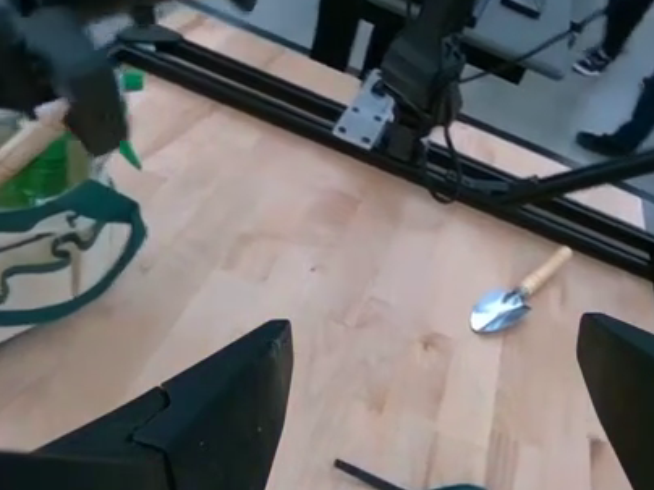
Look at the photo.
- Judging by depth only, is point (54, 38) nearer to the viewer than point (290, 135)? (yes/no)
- yes
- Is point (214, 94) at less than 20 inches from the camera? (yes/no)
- no
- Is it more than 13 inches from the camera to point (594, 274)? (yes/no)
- yes
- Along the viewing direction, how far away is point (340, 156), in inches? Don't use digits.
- twenty-six inches
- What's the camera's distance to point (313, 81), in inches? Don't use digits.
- twenty-nine inches
